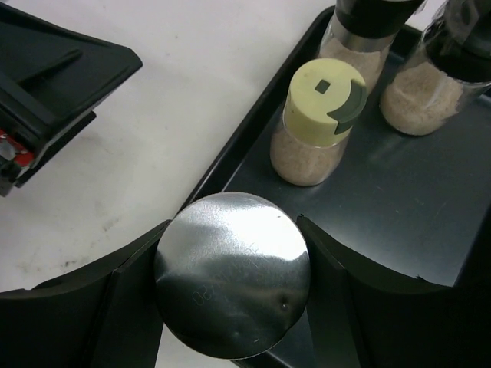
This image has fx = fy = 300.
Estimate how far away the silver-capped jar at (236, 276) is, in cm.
10.4
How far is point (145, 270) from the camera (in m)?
0.102
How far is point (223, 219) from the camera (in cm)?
10.7
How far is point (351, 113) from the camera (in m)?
0.178
